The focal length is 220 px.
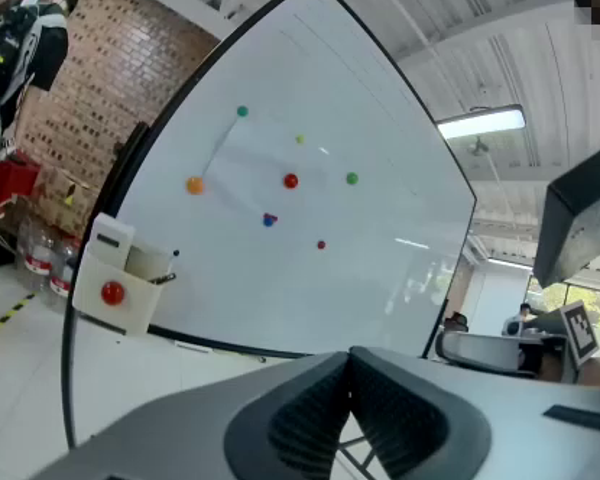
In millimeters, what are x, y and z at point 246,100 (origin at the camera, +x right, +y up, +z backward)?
(-126, 297, -430)

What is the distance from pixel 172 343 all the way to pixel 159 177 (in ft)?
1.229

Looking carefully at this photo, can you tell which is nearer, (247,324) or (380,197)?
(247,324)

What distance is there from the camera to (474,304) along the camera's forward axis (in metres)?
3.646

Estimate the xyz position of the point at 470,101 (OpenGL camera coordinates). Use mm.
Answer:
(1538, 1337, -1426)

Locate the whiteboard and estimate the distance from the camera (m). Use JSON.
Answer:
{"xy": [310, 161], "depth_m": 0.520}

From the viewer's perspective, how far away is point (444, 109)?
1.683 m

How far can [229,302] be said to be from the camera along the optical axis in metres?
0.496

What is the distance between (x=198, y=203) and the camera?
43.3cm

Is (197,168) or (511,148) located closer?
(197,168)

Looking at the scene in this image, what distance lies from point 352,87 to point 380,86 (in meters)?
0.127

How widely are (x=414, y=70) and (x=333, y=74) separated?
1.751 m

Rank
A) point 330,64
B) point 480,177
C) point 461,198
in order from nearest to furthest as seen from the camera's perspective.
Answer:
1. point 330,64
2. point 461,198
3. point 480,177

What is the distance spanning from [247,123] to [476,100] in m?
2.205

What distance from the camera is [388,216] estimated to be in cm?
66.3

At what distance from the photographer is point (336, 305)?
631 mm

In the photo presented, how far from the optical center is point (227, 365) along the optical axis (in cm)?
56.2

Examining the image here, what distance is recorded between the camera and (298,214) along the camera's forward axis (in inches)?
20.91
